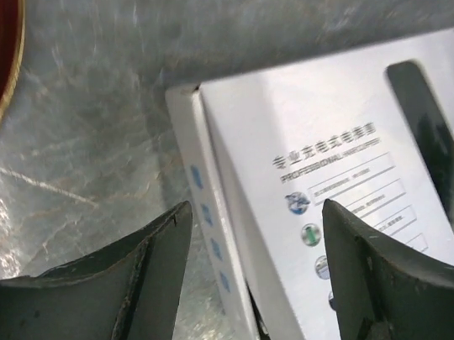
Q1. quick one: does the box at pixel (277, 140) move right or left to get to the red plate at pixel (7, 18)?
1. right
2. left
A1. 2

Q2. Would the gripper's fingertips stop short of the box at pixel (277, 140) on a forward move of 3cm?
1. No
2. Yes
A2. 2

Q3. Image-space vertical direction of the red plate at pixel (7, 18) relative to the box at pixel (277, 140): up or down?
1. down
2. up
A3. 2

